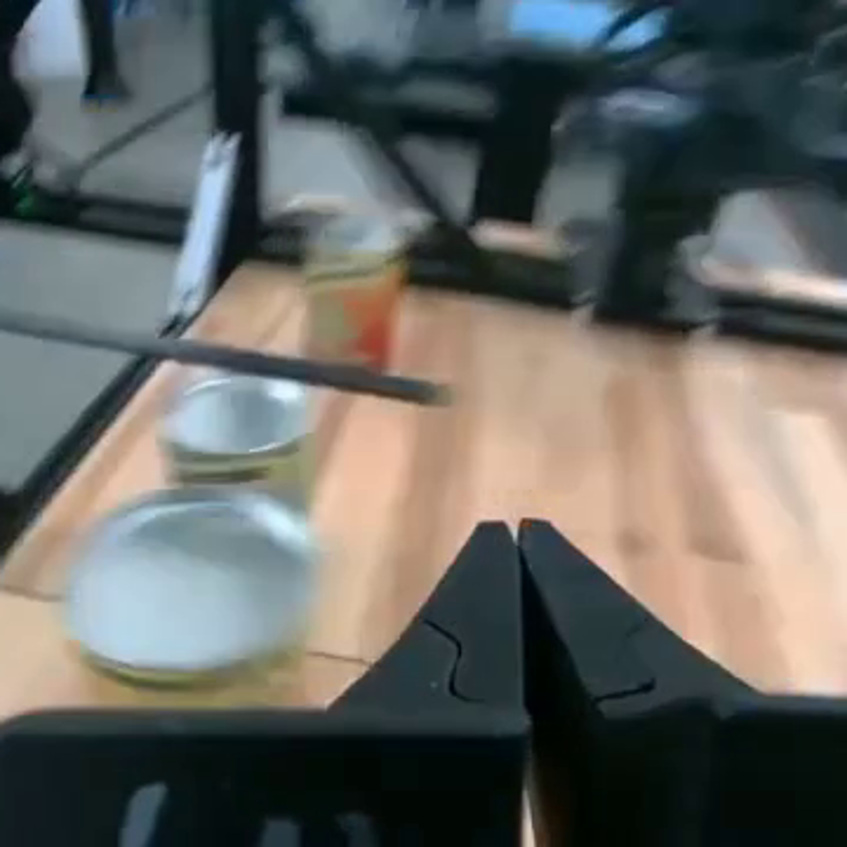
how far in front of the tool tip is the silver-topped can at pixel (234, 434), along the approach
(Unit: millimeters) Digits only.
217
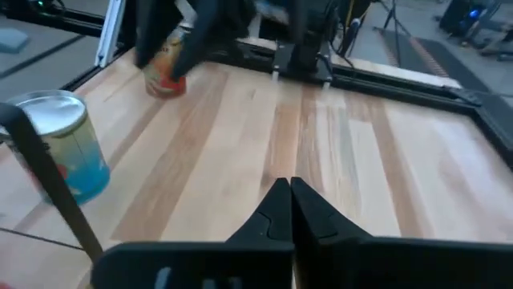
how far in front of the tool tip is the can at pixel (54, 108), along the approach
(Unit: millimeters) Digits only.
134
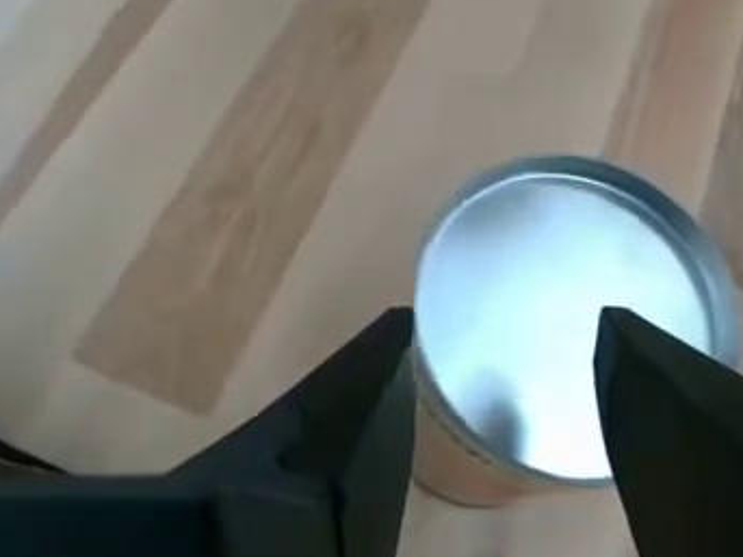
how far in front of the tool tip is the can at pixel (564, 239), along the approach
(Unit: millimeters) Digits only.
42
